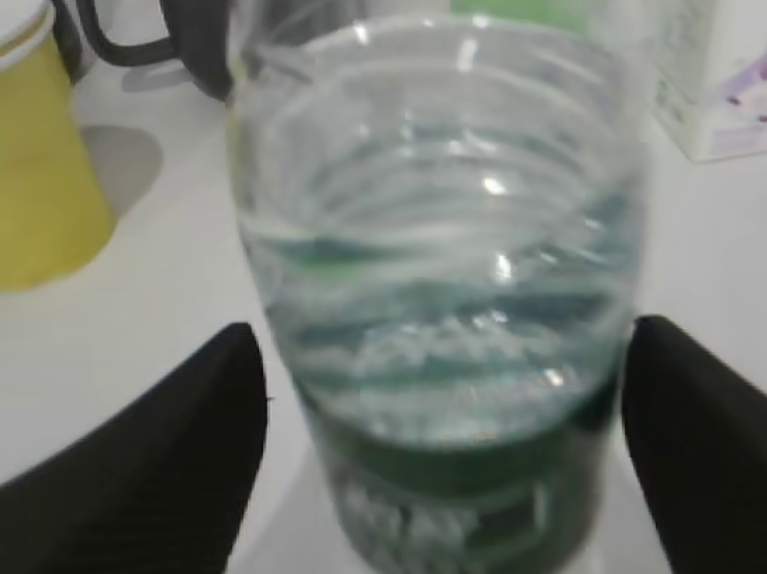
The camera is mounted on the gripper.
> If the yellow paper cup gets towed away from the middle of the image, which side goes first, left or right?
Left
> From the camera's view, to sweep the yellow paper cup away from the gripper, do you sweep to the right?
No
